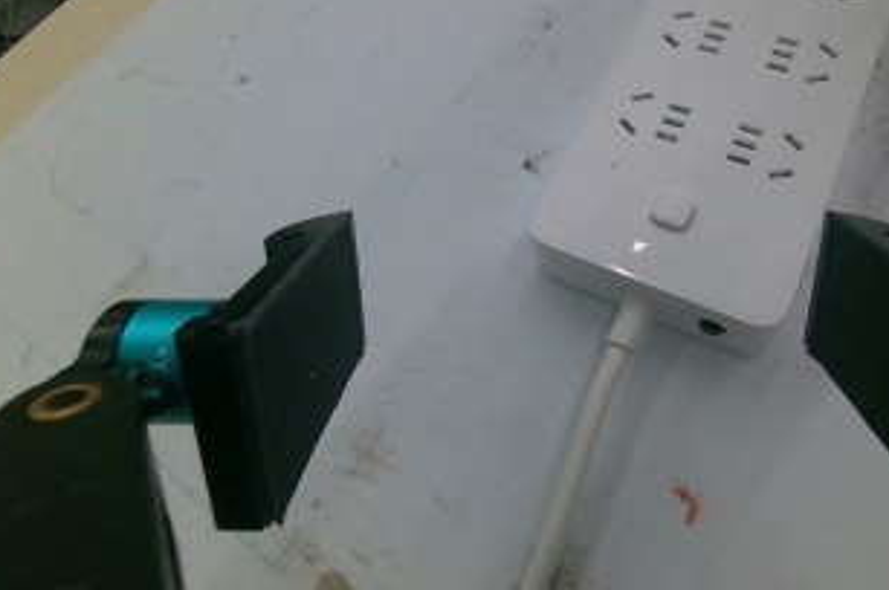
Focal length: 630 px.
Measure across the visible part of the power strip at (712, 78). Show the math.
Real size ≈ 8.3 cm
Edges: (628, 45), (846, 132)
Size in pixels = √((846 - 628)² + (132 - 45)²) = 235 px
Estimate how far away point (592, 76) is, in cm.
27.1
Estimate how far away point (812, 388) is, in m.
0.201
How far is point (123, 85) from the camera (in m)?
0.315
